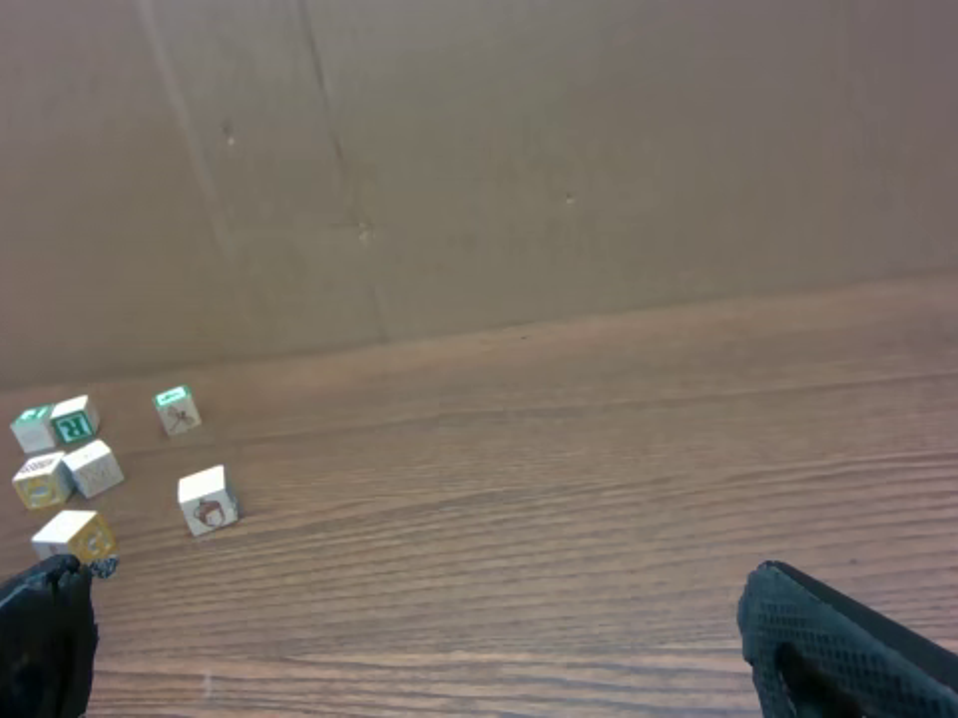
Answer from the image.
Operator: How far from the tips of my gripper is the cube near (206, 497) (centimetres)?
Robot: The gap is 35.8 cm.
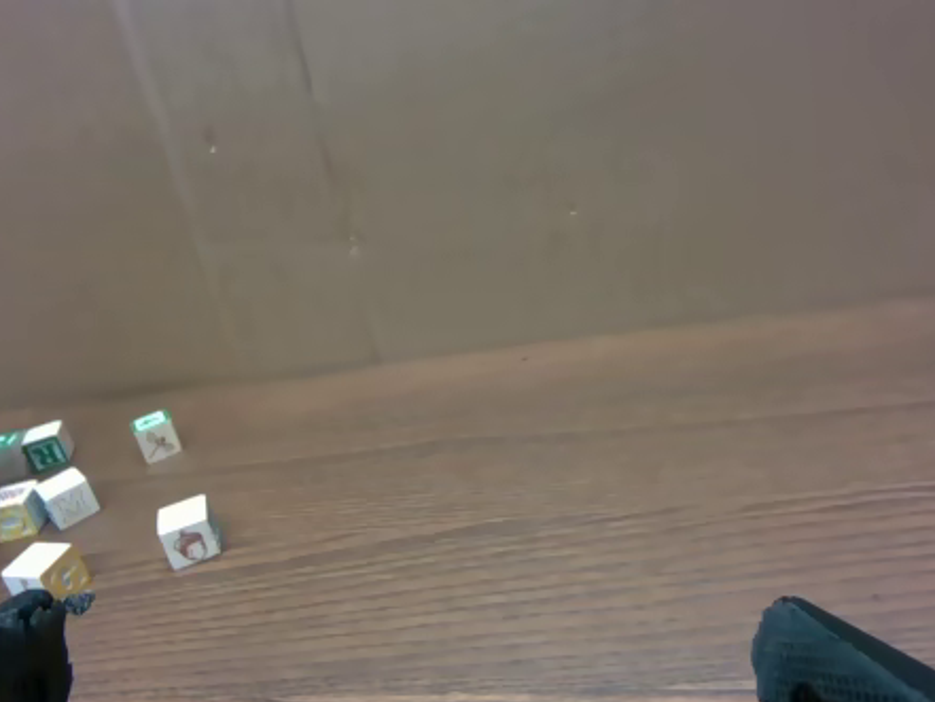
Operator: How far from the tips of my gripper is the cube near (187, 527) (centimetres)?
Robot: The gap is 35.8 cm.
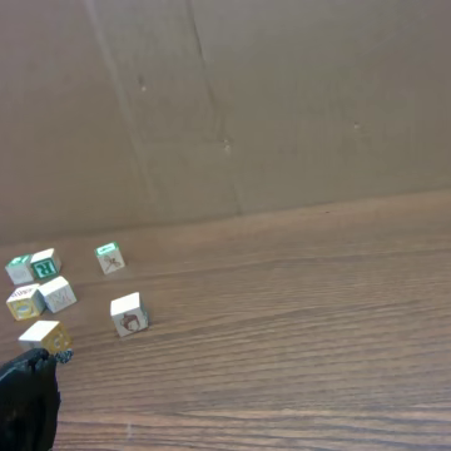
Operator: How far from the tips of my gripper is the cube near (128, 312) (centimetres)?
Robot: The gap is 35.8 cm.
